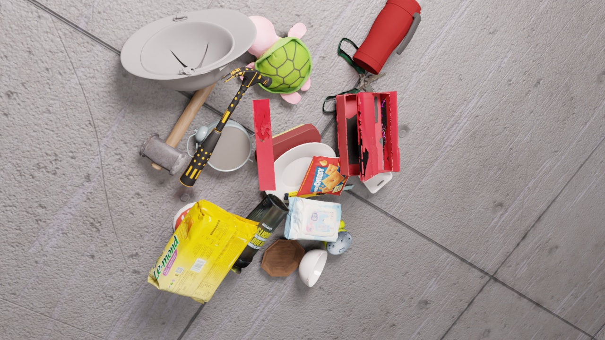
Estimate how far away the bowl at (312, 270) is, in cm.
127.0
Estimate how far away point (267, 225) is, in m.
1.084
